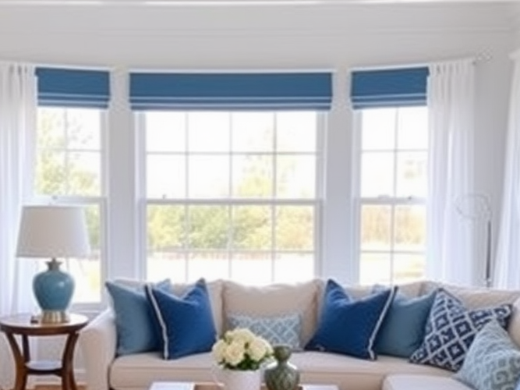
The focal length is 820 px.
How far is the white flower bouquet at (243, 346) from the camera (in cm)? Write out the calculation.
Opposite edges: (212, 351), (273, 351)
Physical size ≈ 27.4 cm
Apparent size = 273 - 212 = 61 px
Depth = focal length * physical size / apparent size = 820 * 27.4 / 61 = 368.3 cm
